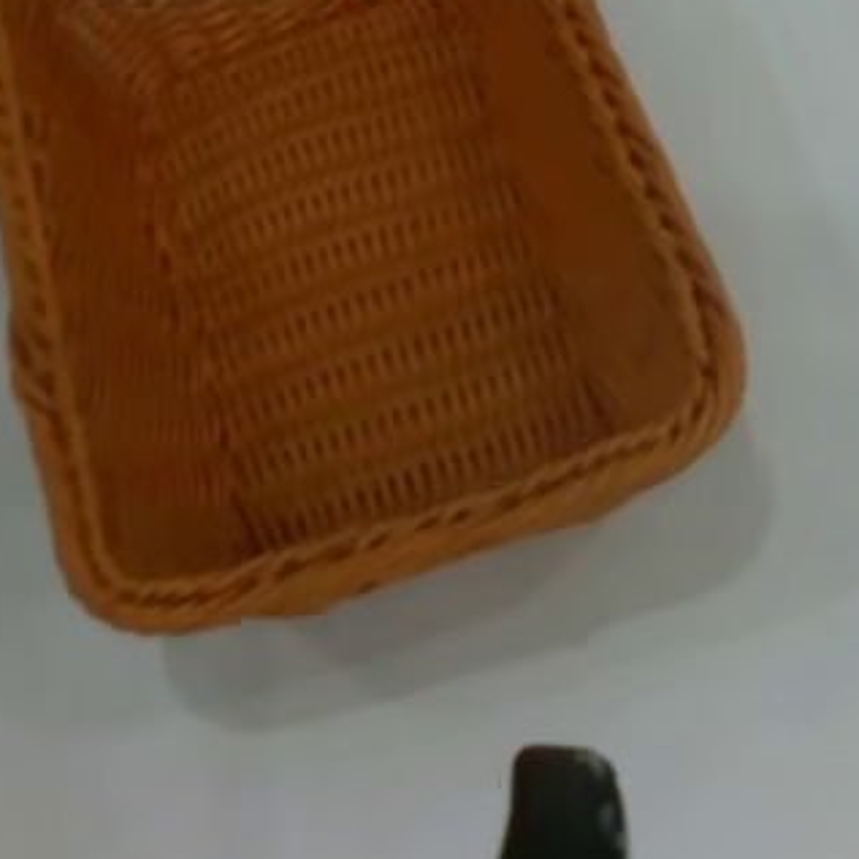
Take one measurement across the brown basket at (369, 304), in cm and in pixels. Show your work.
True size ≈ 19.7 cm
Edge pixels: (12, 278), (624, 74)
Size in pixels = √((624 − 12)² + (278 − 74)²) = 645 px
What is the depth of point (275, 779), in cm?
50.9
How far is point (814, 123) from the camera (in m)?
0.575
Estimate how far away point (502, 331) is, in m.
0.559
